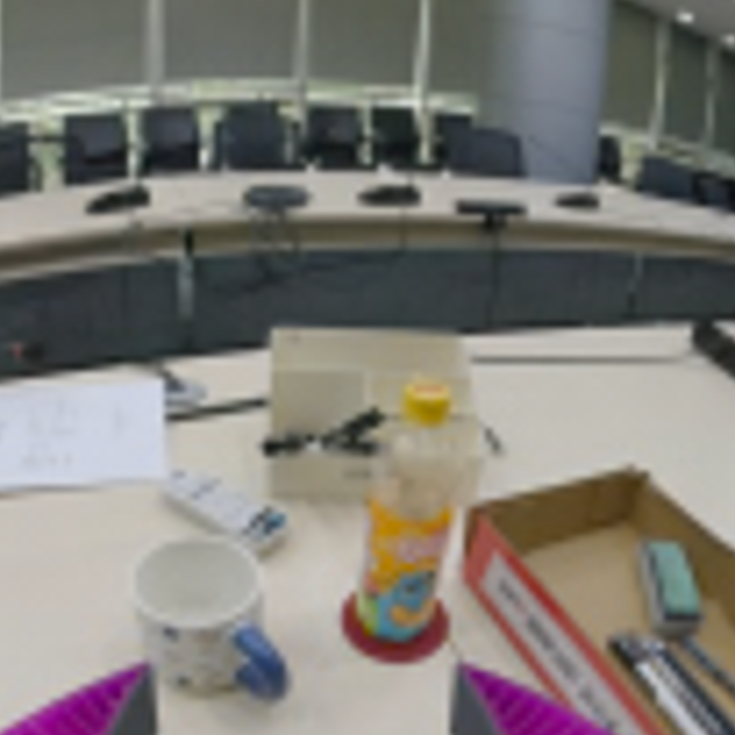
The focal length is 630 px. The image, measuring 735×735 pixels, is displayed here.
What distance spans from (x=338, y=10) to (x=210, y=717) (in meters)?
6.169

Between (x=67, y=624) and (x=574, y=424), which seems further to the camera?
(x=574, y=424)

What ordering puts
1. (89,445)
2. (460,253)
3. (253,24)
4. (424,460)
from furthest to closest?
(253,24), (460,253), (89,445), (424,460)

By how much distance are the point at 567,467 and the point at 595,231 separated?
1.845 metres

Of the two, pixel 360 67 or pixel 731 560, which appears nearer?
pixel 731 560

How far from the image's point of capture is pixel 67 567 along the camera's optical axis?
495mm

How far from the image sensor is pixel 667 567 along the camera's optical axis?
0.513m

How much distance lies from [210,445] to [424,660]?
359 millimetres

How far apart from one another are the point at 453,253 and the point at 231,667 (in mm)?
1998

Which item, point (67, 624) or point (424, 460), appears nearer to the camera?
point (424, 460)

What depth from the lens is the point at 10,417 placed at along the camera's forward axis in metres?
0.683

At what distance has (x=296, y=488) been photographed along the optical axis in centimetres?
61.2

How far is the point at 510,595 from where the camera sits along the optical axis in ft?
1.541

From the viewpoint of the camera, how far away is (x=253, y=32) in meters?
4.996

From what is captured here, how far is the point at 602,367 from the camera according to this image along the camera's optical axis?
992 millimetres

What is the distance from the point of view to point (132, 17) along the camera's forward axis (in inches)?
171.95

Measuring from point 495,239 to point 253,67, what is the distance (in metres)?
4.042

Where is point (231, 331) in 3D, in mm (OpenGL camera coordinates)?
(-468, 131, -2143)

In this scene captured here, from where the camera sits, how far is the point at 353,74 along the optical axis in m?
5.685

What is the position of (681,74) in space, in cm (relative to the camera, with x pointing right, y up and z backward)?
(474.4, 447.8, -766.4)

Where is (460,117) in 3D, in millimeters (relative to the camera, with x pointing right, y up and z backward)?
(1013, 2653, -6190)

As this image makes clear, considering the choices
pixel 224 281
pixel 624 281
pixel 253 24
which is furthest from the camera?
pixel 253 24

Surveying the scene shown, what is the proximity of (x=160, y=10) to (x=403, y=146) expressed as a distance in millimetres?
2652
